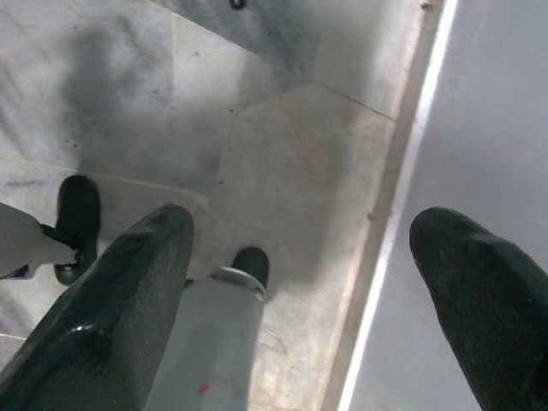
Query: depth of point (x=309, y=327)
Use centimetres. Answer in a sentence.
Result: It's 65.0 centimetres away.
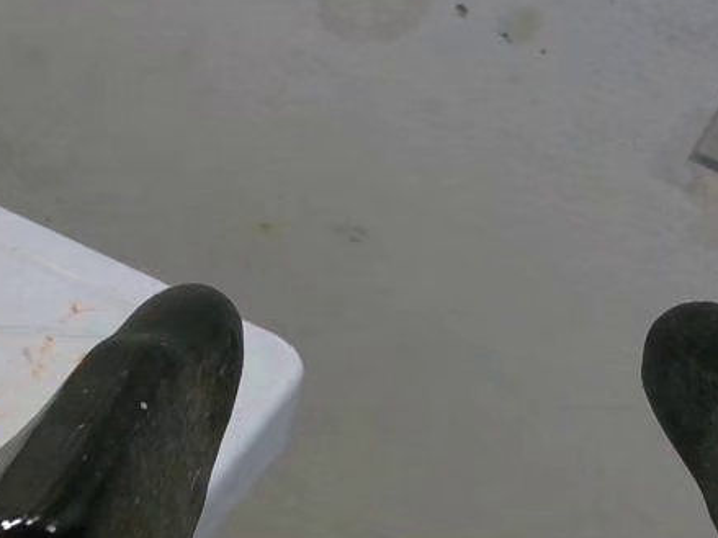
Query: depth of point (x=715, y=139)
Use centimetres. Answer in a sentence.
Result: It's 42.5 centimetres away.
